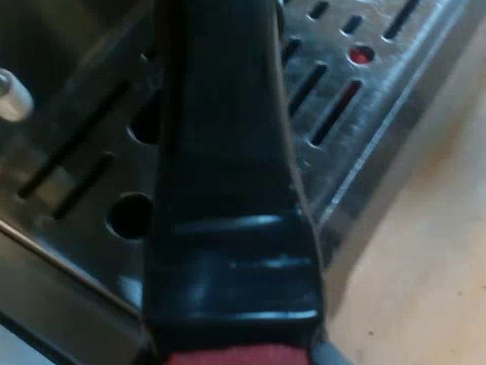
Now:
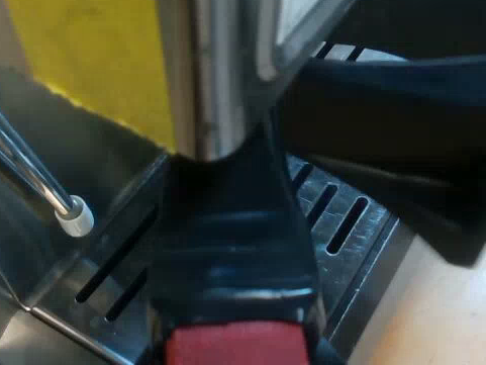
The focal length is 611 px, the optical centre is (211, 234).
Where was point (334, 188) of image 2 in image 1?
[324, 68]
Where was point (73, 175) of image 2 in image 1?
[5, 44]
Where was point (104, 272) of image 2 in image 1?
[52, 163]
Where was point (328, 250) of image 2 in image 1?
[311, 141]
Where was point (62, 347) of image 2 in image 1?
[4, 249]
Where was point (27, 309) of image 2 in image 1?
out of view
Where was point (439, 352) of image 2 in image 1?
[433, 258]
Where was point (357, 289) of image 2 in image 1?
[342, 187]
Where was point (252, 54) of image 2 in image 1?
out of view
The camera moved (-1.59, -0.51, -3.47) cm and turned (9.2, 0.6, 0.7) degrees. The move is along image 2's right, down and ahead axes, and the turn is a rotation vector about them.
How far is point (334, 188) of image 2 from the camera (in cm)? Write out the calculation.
Same point in image 1: (324, 68)
Lens distortion: small
Without the rotation = (324, 68) rotated by (-9.2, -0.6, -0.7) degrees = (313, 169)
Disparity in x = 313 - 334 = -21 px
Pixels from centre = 313 - 211 = 102 px
Depth = (focal length × move right - pixels from centre × move ahead) / disparity = (611 × (-1.59) - 102 × (-3.47)) / (-21) = (-971.49 - (-353.94)) / (-21) = -617.55 / (-21) = 29.4 cm
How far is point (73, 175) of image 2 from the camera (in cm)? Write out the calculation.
Same point in image 1: (5, 44)
Lens distortion: small
Without the rotation = (5, 44) rotated by (-9.2, -0.6, -0.7) degrees = (4, 149)
Disparity in x = 4 - 73 = -69 px
Pixels from centre = 4 - 211 = -207 px
Depth = (focal length × move right - pixels from centre × move ahead) / disparity = (611 × (-1.59) - (-207) × (-3.47)) / (-69) = (-971.49 - 718.29) / (-69) = -1689.78 / (-69) = 24.5 cm
